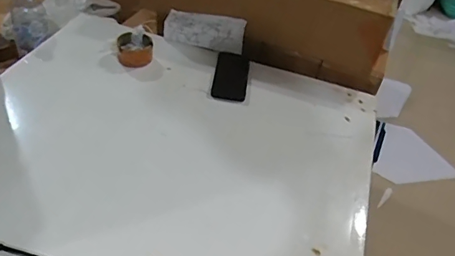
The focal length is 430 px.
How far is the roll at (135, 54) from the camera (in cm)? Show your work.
Edge pixels: (116, 45), (153, 45)
True span parallel to the image plane ~ 8.6 cm
Span in pixels = 153 - 116 = 37 px
Distance = focal length * true span / span in pixels = 430 * 8.6 / 37 = 99.9 cm
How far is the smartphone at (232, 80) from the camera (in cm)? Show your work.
Edge pixels: (234, 53), (226, 100)
True span parallel to the image plane ~ 11.1 cm
Span in pixels = sqrt((234 - 226)**2 + (100 - 53)**2) = 48 px
Distance = focal length * true span / span in pixels = 430 * 11.1 / 48 = 99.4 cm
